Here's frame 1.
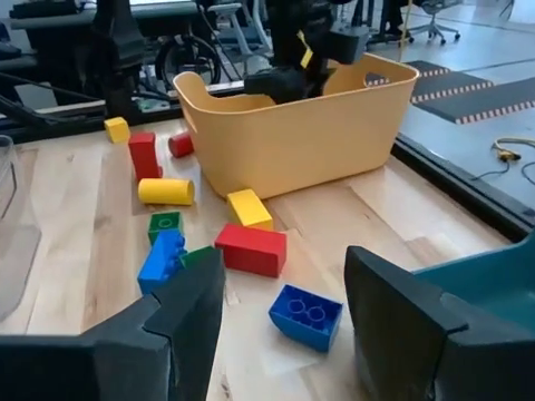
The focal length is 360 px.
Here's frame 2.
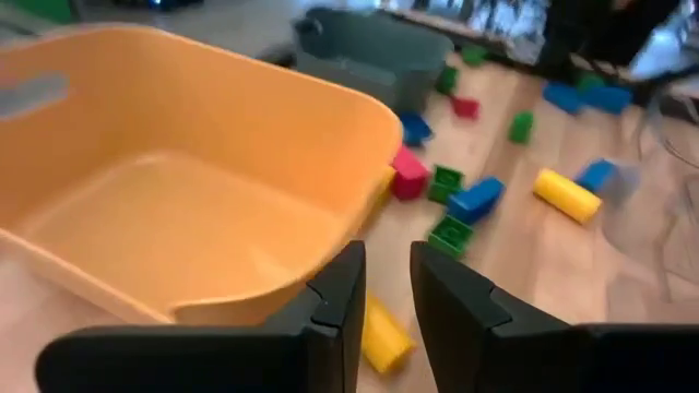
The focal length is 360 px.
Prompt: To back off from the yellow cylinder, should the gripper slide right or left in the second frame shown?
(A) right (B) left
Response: (B) left

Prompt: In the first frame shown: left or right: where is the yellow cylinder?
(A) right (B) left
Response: (B) left

